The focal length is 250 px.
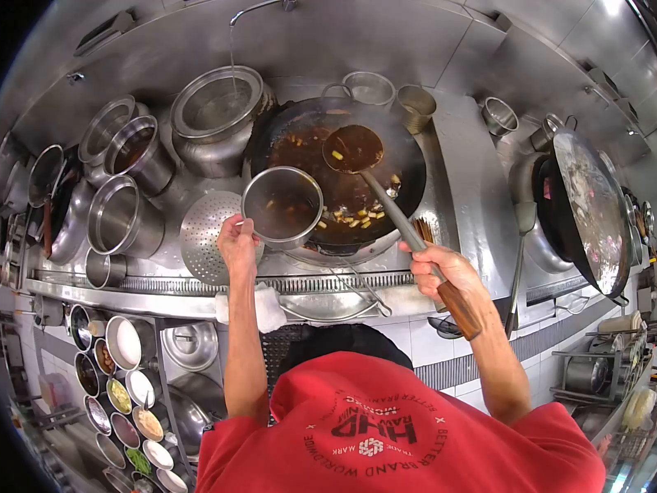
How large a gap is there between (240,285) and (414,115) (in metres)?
0.815

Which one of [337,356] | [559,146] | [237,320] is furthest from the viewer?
[559,146]

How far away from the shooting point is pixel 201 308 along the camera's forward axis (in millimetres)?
624

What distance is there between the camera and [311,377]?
0.394 m

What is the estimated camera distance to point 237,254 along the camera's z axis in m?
0.397

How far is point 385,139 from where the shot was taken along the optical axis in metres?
0.640

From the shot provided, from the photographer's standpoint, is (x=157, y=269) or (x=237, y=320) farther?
(x=157, y=269)

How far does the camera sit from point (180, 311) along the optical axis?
2.085 ft

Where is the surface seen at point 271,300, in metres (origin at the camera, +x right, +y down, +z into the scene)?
(-0.136, 0.126, 0.581)

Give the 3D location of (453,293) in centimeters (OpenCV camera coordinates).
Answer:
(16.1, 6.2, 29.6)

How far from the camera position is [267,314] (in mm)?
566

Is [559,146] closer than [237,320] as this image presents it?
No

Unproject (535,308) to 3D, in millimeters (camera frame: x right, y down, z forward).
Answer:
(746, 235, 670)

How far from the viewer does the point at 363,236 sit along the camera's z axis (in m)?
0.617

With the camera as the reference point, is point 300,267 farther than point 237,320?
Yes

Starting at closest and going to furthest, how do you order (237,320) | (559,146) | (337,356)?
1. (237,320)
2. (337,356)
3. (559,146)

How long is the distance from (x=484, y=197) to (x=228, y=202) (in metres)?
0.834

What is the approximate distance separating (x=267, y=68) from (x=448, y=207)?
0.819 metres

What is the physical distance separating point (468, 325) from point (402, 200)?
1.455 ft

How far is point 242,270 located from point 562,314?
2398 millimetres

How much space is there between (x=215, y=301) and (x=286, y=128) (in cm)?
51.9

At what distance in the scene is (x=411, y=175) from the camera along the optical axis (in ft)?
2.013

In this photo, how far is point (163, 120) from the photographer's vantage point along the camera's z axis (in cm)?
77.0
